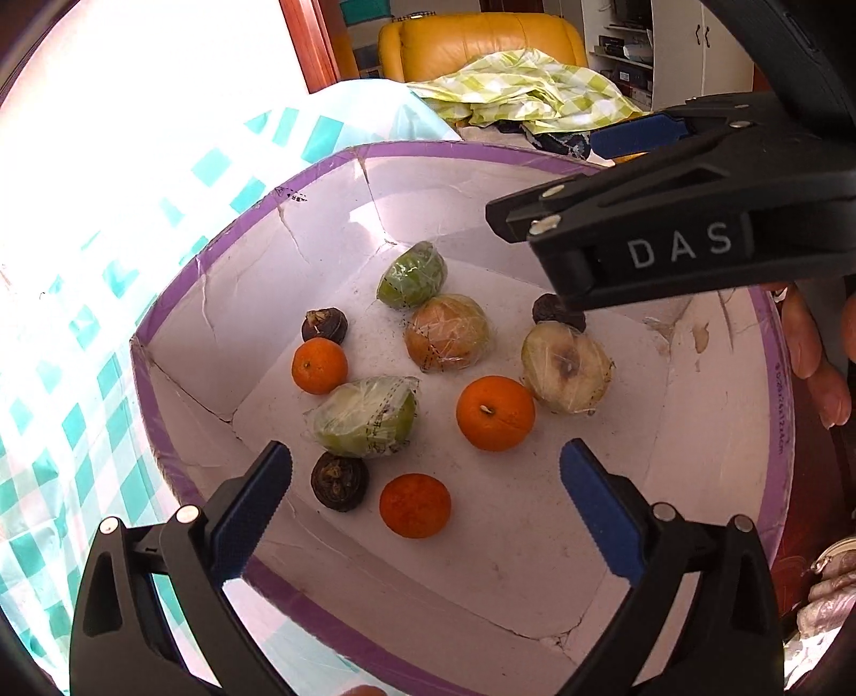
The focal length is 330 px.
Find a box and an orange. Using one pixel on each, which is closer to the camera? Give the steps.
Box: pixel (497, 605), depth ≈ 13.9 cm
Orange: pixel (495, 411), depth ≈ 17.4 cm
Comparison: 13.9 < 17.4
Closer to the camera: box
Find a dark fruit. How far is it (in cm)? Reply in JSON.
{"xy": [340, 479], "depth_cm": 17.5}
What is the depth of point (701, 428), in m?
0.132
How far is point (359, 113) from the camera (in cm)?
26.5
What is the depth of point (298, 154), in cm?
32.0
